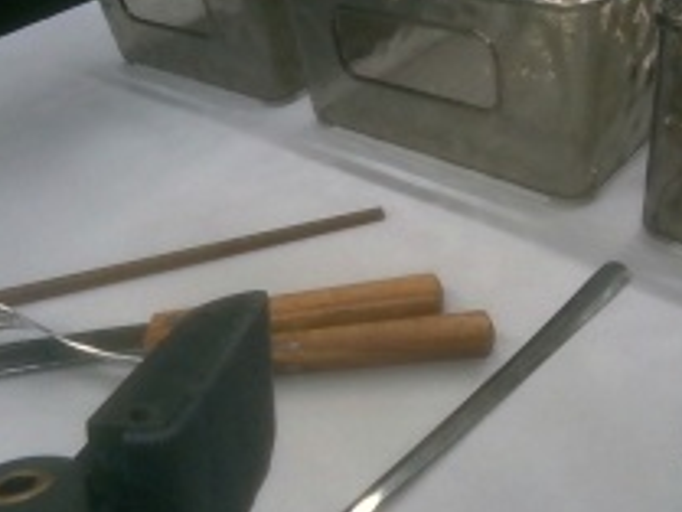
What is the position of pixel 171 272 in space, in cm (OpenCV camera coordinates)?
(-6.4, 0.7, 28.1)

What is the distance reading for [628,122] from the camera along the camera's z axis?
0.859ft

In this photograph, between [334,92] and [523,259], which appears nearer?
[523,259]

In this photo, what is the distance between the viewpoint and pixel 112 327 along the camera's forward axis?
0.253 metres

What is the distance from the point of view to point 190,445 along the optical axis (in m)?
0.071

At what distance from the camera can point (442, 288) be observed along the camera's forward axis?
227 millimetres

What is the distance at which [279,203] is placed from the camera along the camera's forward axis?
0.995 feet

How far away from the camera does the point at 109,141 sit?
377mm

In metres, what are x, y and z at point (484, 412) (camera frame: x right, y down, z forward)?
(0.041, 0.045, 0.198)

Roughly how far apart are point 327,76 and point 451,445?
7.51 inches

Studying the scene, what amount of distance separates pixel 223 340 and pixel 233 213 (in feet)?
0.728

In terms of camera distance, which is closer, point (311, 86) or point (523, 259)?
point (523, 259)

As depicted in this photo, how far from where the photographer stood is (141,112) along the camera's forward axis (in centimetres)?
39.8

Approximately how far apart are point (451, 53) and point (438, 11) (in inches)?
0.64

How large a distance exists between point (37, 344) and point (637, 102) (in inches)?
9.22

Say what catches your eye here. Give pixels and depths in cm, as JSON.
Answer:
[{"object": "spoon", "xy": [448, 428], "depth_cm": 19.6}]

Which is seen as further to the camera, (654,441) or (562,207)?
(562,207)

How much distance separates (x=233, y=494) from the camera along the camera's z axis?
8.3 centimetres
